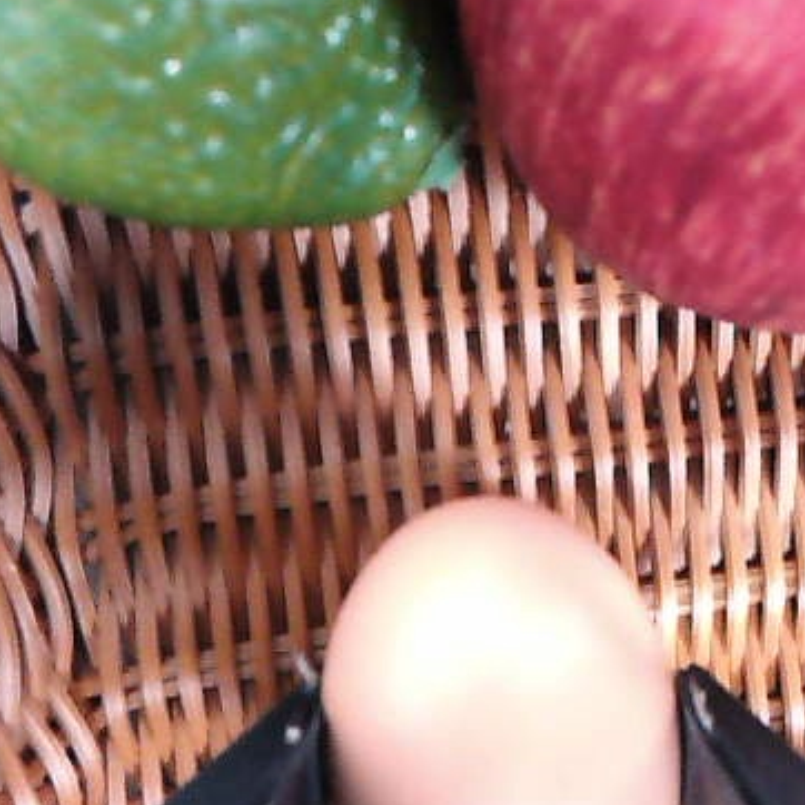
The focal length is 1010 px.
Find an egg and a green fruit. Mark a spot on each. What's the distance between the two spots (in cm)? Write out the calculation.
Egg: pixel (497, 674), depth ≈ 10.8 cm
Green fruit: pixel (165, 74), depth ≈ 8.7 cm
Gap in the image plane ≈ 6.2 cm
Depth gap = 10.8 - 8.7 = 2.1 cm
Straight-line distance = sqrt(gap in the image plane^2 + depth gap^2) = sqrt(6.2^2 + 2.1^2) = 6.5 cm
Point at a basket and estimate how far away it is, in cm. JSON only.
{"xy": [96, 456], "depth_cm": 13.7}
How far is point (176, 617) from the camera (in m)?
0.143
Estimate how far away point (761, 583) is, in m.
0.148
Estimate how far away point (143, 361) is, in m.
0.135
